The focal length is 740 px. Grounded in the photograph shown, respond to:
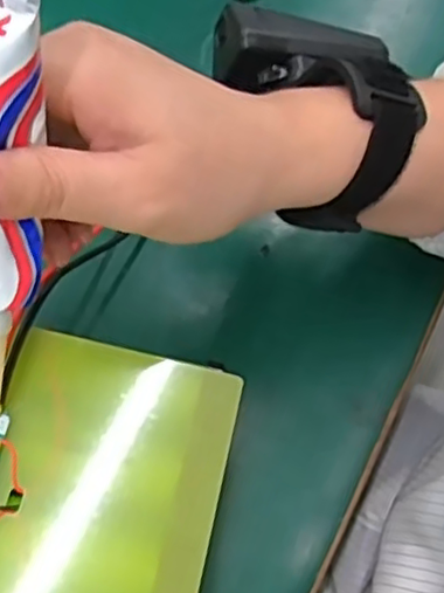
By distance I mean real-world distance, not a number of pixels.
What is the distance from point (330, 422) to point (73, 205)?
18.4 centimetres

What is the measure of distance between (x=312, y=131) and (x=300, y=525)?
0.174 m

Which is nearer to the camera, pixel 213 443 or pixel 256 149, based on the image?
pixel 256 149

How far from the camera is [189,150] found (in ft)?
0.759

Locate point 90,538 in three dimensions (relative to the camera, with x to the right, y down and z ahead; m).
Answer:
(-0.048, 0.088, 0.255)

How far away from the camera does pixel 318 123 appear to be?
270 millimetres

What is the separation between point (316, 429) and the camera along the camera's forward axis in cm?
35.1

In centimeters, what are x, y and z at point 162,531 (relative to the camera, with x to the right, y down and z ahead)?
(-2.2, 8.7, 26.4)

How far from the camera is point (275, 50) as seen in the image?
307mm

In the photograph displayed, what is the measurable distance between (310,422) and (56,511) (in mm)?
141

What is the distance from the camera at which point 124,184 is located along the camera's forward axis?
22.6cm

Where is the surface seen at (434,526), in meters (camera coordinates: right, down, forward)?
(0.100, 0.110, 0.344)

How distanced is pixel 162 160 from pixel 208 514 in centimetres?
13.1

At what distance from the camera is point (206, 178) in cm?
23.8

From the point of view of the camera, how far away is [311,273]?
396mm

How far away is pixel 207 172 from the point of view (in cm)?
23.7

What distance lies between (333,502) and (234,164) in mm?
173

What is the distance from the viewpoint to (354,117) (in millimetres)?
275

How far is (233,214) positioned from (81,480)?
0.110m
